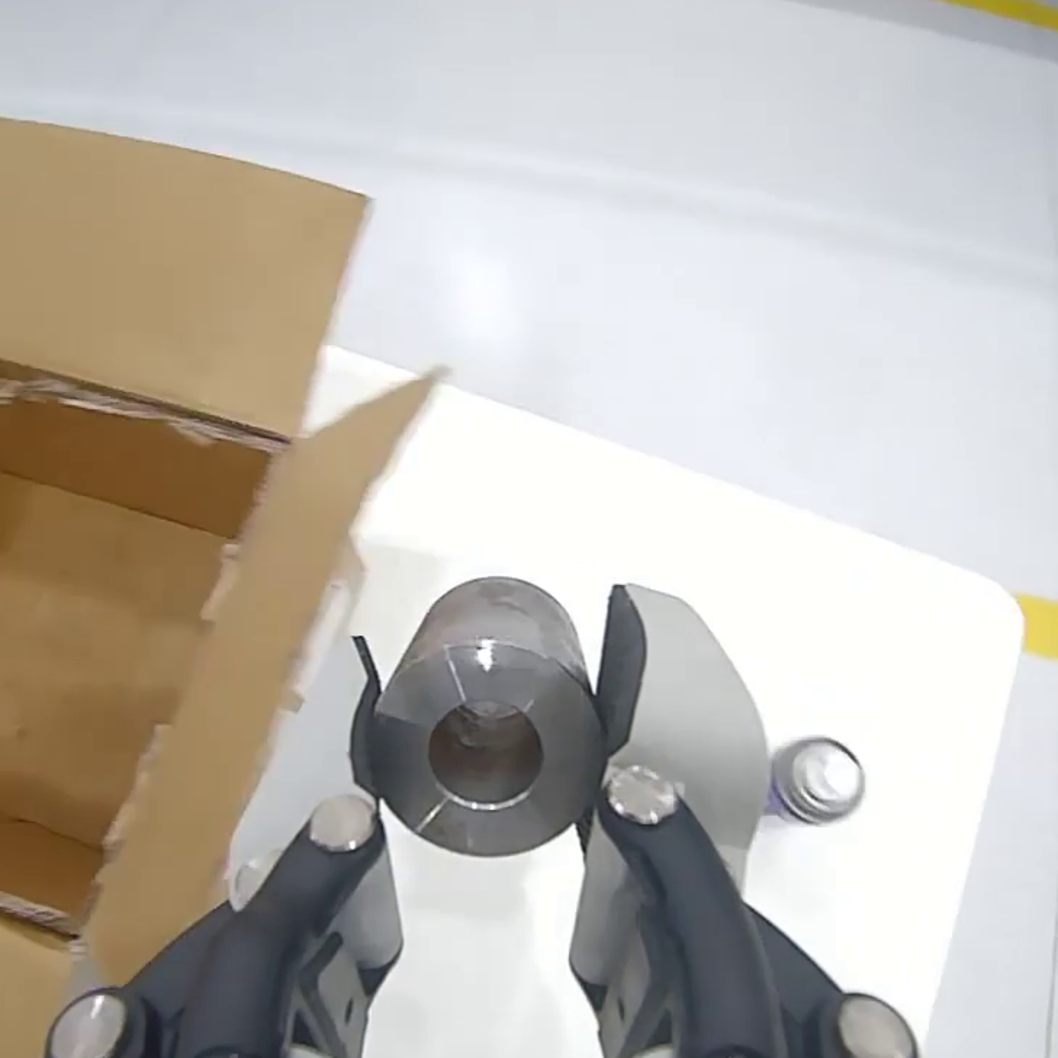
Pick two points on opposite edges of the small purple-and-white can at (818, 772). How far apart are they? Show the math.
Actual size ≈ 4.3 cm
Edge pixels: (813, 825), (822, 737)
Size in the image = sqrt((822 - 813)^2 + (825 - 737)^2) = 88 px
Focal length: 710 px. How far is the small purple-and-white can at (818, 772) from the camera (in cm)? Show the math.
Depth = focal length * actual size / size in the image = 710 * 4.3 / 88 = 34.7 cm
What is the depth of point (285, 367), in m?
0.33
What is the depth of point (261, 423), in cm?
32.6
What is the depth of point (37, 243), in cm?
34.2
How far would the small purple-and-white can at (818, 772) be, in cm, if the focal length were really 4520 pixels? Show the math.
Depth = focal length * actual size / size in the image = 4520 * 4.3 / 88 = 220.9 cm
